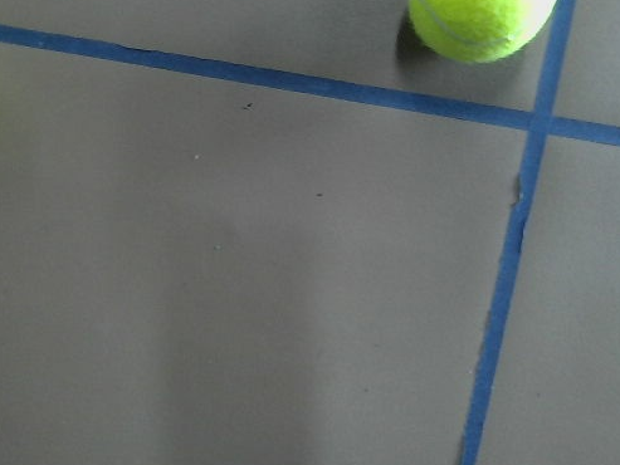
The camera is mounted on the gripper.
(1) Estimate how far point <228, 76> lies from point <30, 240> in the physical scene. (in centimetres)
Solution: Approximately 15.7 cm.
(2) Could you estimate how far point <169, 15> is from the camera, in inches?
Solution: Approximately 12.9 in.
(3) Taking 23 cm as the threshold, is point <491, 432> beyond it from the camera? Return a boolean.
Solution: True
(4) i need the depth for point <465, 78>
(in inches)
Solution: Approximately 12.6 in.
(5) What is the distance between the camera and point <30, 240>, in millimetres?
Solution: Approximately 346 mm.
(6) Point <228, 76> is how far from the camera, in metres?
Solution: Approximately 0.328 m.
